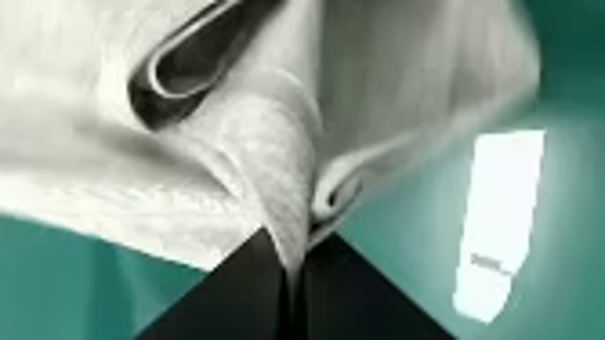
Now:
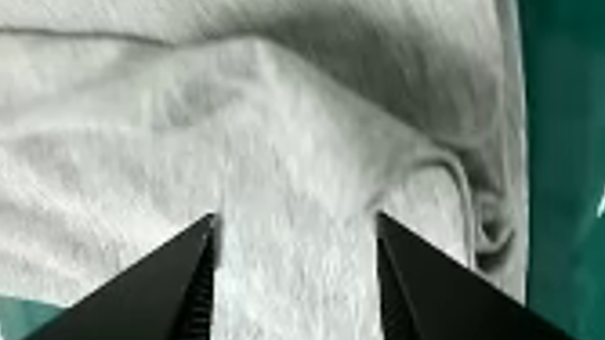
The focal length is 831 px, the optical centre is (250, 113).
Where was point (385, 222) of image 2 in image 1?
on the gripper
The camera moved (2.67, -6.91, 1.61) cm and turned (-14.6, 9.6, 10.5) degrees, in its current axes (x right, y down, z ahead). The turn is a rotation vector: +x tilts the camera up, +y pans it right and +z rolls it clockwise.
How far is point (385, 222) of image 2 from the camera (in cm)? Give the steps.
Same point in image 1: it moves with the camera, so can't triangulate
Depth by eye ≈ 16.1 cm
